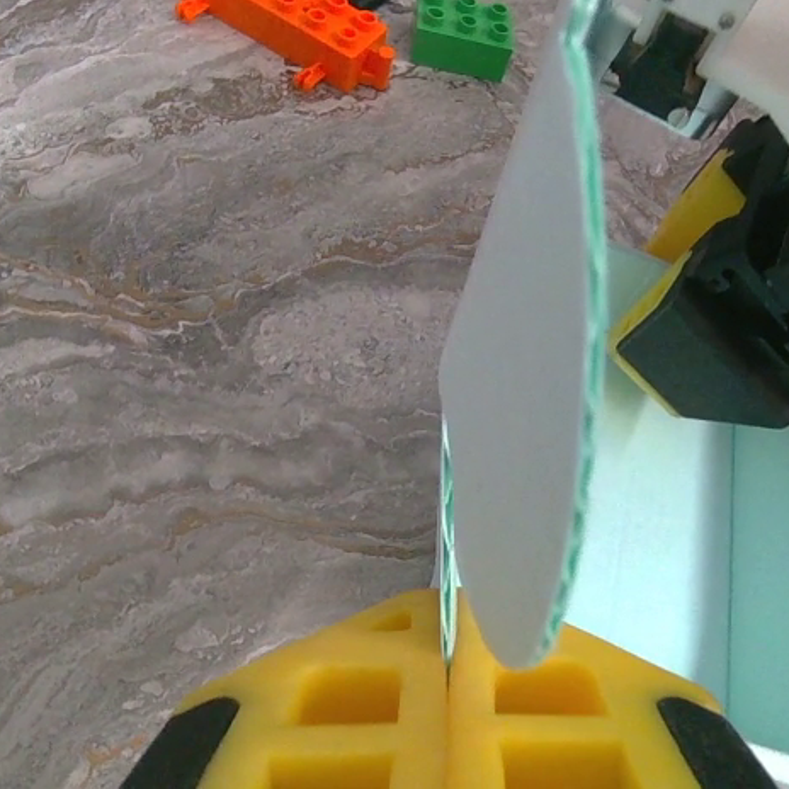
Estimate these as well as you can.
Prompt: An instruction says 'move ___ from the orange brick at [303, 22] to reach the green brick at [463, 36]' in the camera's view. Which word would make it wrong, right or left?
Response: Left.

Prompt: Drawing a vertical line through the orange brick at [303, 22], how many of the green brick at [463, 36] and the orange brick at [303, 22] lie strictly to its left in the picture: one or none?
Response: None.

